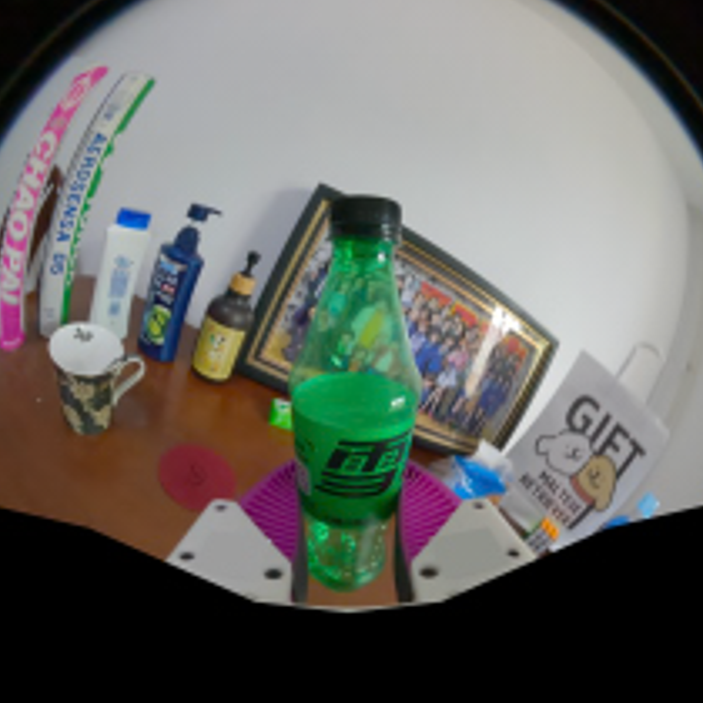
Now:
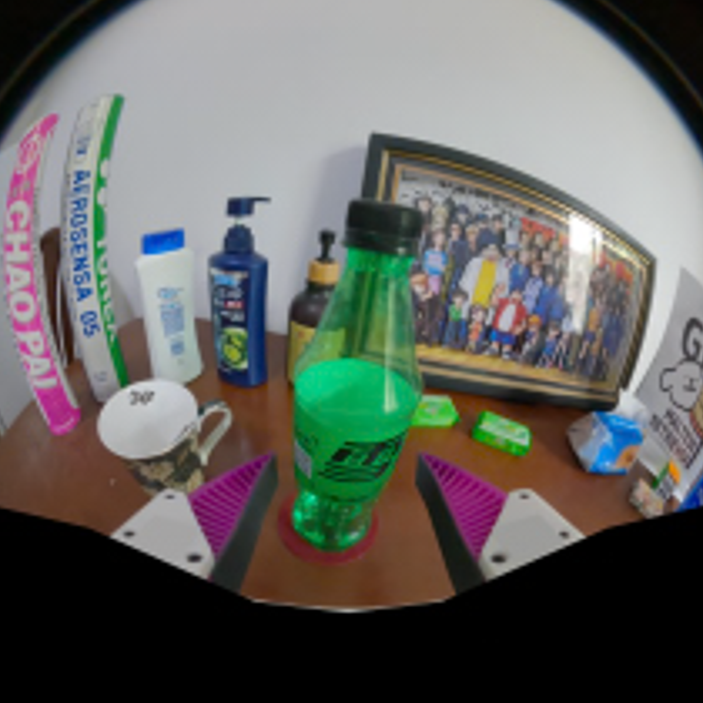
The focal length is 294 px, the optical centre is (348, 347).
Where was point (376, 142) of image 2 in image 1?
[320, 191]
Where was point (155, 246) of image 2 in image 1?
[127, 220]
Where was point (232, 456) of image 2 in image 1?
[134, 409]
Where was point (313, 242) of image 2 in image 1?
[241, 259]
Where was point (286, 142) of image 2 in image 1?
[253, 166]
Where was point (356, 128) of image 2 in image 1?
[308, 174]
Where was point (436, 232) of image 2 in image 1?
hidden
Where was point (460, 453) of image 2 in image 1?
hidden
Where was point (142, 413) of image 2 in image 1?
[80, 347]
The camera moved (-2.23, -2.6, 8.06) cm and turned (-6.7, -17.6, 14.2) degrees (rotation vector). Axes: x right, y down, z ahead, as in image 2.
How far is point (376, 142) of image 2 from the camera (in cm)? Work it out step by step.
Match in image 1: (320, 191)
Lens distortion: too large to triangulate
Estimated depth ≈ 32.0 cm
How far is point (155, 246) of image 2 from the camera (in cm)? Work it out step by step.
Match in image 1: (127, 220)
Lens distortion: too large to triangulate
Estimated depth ≈ 26.5 cm
